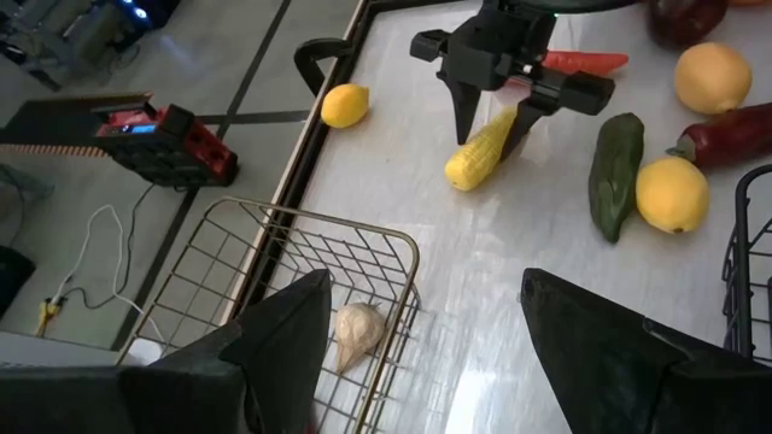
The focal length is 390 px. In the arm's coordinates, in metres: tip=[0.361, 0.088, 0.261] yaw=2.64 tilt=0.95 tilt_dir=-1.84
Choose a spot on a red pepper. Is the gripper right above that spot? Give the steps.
Red pepper: at (721, 142)
Spot straight below the gripper: (503, 406)
Gap right in the picture ≈ 0.216 m
Gap up in the picture ≈ 0.192 m
Picture right, in the arm's axes = (cos(yaw), sin(yaw)) = (cos(2.64), sin(2.64)) = (-0.877, 0.481)
Picture up, in the arm's axes = (-sin(yaw), cos(yaw)) = (-0.481, -0.877)
Move = gap right * picture right + gap up * picture up = 0.216 * (-0.877, 0.481) + 0.192 * (-0.481, -0.877) = (-0.282, -0.064) m
Goal = tip + move = (0.361, 0.088) + (-0.282, -0.064) = (0.079, 0.024) m
Distance to move = sqrt((-0.282)^2 + (-0.064)^2) = 0.289 m
Lined up (within 0.02 m)? 0.289 >= 0.02, so no
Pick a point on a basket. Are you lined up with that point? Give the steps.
Basket: at (267, 241)
Spot straight below the gripper: (503, 406)
Gap right in the picture ≈ -0.256 m
Gap up in the picture ≈ 0.197 m
Picture right, in the arm's axes = (cos(yaw), sin(yaw)) = (cos(2.64), sin(2.64)) = (-0.877, 0.481)
Picture up, in the arm's axes = (-sin(yaw), cos(yaw)) = (-0.481, -0.877)
Move = gap right * picture right + gap up * picture up = -0.256 * (-0.877, 0.481) + 0.197 * (-0.481, -0.877) = (0.130, -0.296) m
Goal = tip + move = (0.361, 0.088) + (0.130, -0.296) = (0.491, -0.208) m
Distance to move = sqrt(0.130^2 + (-0.296)^2) = 0.323 m
Lined up (within 0.02 m)? 0.323 >= 0.02, so no
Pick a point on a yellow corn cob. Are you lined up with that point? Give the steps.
Yellow corn cob: at (473, 162)
Spot straight below the gripper: (503, 406)
Gap right in the picture ≈ 0.008 m (as if seen from straight overhead; perspective puts the point's pixel left of the landing spot)
Gap up in the picture ≈ 0.222 m
Picture right, in the arm's axes = (cos(yaw), sin(yaw)) = (cos(2.64), sin(2.64)) = (-0.877, 0.481)
Picture up, in the arm's axes = (-sin(yaw), cos(yaw)) = (-0.481, -0.877)
Move = gap right * picture right + gap up * picture up = 0.008 * (-0.877, 0.481) + 0.222 * (-0.481, -0.877) = (-0.114, -0.191) m
Goal = tip + move = (0.361, 0.088) + (-0.114, -0.191) = (0.247, -0.103) m
Distance to move = sqrt((-0.114)^2 + (-0.191)^2) = 0.222 m
Lined up (within 0.02 m)? 0.222 >= 0.02, so no
